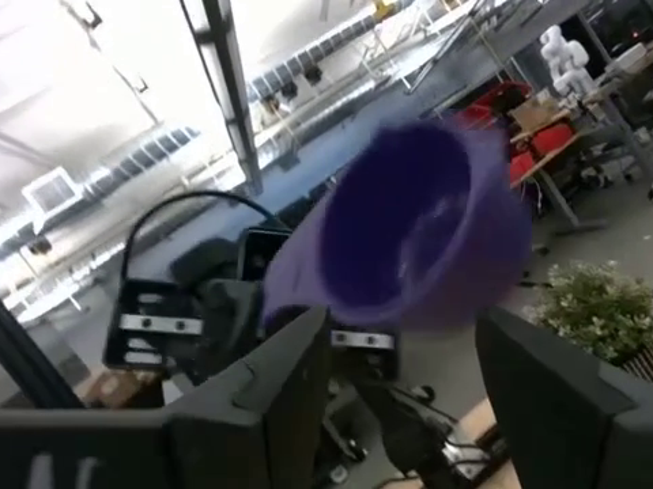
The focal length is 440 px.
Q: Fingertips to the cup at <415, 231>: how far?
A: I estimate 5 cm.
